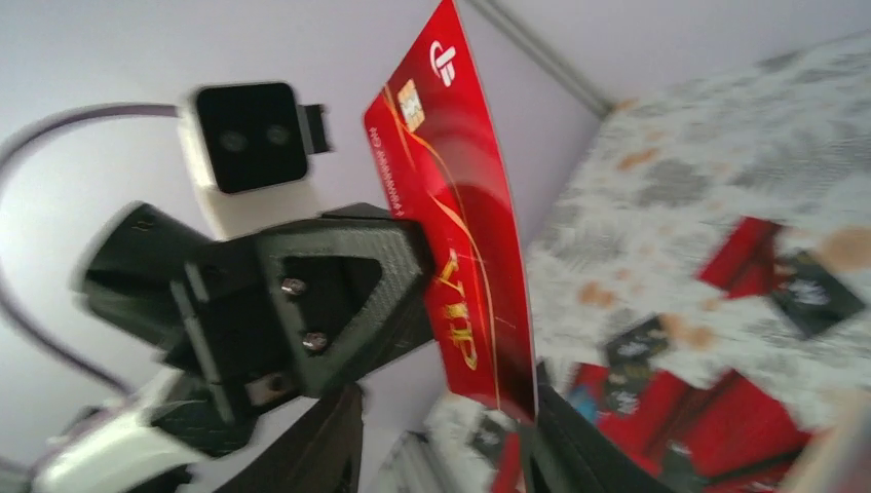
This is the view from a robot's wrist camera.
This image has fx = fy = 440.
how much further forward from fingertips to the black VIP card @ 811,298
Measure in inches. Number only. 10.3
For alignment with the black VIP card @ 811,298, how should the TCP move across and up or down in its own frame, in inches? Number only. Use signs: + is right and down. [+12.4, +5.1]
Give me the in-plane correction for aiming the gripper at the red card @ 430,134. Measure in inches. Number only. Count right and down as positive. [-0.2, -2.0]
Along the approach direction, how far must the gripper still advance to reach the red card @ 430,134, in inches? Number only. 1.3
